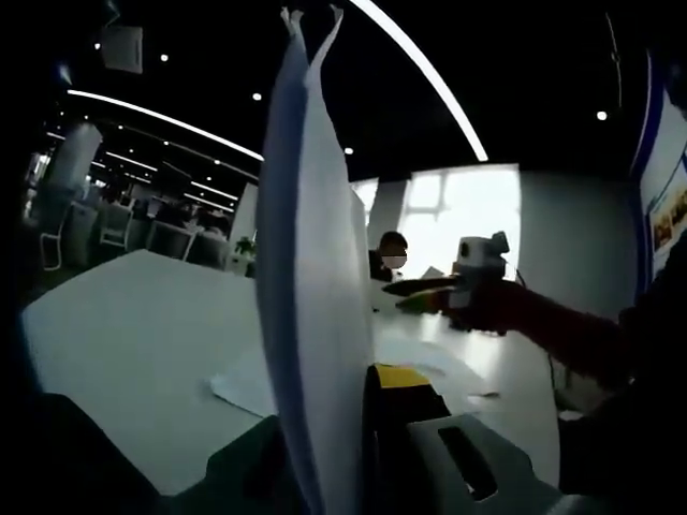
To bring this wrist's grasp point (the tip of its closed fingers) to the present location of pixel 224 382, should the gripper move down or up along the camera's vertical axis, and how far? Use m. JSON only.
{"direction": "down", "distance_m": 0.068}

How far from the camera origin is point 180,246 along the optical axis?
4.580ft

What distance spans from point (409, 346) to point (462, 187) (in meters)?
2.801

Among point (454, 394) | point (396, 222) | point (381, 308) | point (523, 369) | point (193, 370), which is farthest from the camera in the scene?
point (396, 222)

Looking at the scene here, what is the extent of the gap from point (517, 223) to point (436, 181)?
138.8 centimetres

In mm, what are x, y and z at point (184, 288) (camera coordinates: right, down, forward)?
(-416, 70, 406)

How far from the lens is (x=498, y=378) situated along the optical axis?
1.090 ft

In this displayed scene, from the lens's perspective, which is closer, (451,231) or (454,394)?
(454,394)

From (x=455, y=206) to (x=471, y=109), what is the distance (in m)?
1.293

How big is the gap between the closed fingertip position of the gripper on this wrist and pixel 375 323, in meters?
0.611

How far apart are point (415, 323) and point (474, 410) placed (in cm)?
71.4

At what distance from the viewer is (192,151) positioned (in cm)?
356.2

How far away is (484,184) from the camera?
249.7 cm

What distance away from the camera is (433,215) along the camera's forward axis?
296.9 cm

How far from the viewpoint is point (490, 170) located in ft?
8.112

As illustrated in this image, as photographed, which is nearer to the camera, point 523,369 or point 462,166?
point 523,369

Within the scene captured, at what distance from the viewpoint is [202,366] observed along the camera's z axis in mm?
170

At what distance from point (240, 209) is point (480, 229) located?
17.640ft

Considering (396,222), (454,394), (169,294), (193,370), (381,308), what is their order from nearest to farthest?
(193,370) → (454,394) → (169,294) → (381,308) → (396,222)

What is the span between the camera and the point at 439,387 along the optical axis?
278mm

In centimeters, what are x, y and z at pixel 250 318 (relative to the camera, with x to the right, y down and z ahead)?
(-22.0, 11.8, 39.9)

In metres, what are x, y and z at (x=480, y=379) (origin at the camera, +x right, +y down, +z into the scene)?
(0.212, 0.217, 0.324)

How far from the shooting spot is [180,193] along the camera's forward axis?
2165 millimetres

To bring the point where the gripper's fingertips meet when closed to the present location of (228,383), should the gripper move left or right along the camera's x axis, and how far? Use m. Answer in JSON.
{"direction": "left", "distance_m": 0.125}

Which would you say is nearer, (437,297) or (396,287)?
(437,297)

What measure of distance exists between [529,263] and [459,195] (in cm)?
129.9

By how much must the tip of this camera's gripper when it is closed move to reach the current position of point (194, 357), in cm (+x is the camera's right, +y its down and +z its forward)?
(-17.8, 5.7, 5.3)
